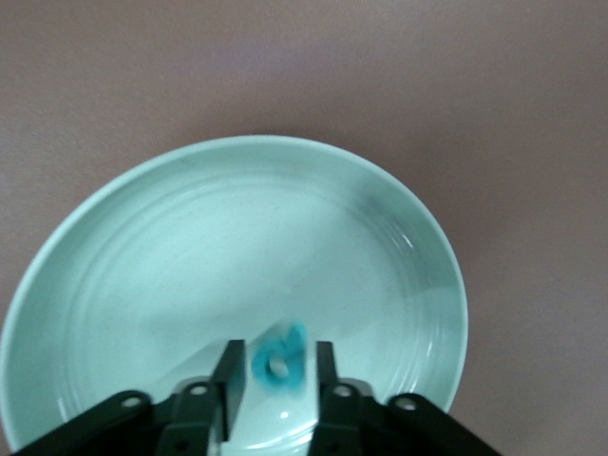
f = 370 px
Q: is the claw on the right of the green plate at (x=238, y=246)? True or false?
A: true
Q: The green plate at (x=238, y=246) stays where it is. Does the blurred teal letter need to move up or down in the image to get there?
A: up
